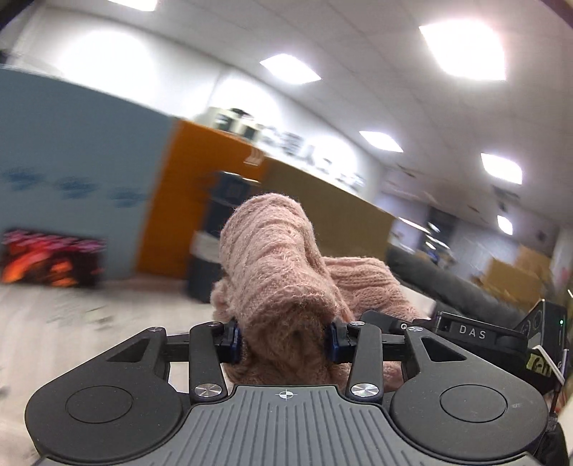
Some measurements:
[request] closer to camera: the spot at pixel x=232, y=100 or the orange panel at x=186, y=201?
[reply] the orange panel at x=186, y=201
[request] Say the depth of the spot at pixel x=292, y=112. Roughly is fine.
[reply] 163 inches
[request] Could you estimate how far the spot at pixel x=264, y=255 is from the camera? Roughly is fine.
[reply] 5 inches
